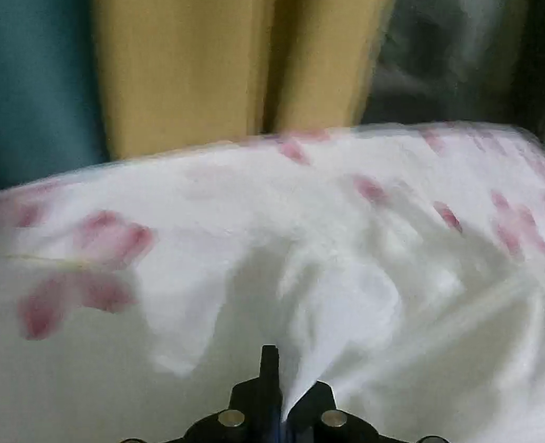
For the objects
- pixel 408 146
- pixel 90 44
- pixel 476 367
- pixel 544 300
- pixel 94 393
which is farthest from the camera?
pixel 408 146

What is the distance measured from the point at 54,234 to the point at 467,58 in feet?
3.372

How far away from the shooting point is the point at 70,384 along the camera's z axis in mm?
115

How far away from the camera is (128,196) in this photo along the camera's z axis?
0.227 metres

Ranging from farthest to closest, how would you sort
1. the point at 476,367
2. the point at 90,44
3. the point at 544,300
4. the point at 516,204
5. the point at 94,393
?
the point at 516,204 → the point at 90,44 → the point at 544,300 → the point at 476,367 → the point at 94,393

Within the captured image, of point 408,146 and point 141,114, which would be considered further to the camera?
point 408,146

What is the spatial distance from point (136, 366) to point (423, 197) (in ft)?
0.821

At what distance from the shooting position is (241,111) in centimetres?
27.9

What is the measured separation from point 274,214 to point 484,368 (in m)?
0.166

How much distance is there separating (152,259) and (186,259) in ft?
0.068

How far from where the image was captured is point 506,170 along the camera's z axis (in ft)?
1.086

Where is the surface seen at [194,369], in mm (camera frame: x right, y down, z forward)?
(-36, 65, 130)

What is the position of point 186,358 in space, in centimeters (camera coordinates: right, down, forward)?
(-4.0, 6.2, 13.4)

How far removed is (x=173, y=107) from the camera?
0.251 meters

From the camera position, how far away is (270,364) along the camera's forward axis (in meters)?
0.106

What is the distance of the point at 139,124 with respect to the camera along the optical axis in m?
0.250

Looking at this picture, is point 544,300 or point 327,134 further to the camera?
point 327,134

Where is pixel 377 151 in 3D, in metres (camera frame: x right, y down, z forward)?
(0.107, -0.075, 0.316)

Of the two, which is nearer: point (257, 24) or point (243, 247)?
point (243, 247)

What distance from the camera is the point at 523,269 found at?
7.75 inches

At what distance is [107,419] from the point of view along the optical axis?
0.346 feet

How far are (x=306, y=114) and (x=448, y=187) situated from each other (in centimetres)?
15.6

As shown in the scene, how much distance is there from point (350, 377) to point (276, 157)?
20.3 centimetres
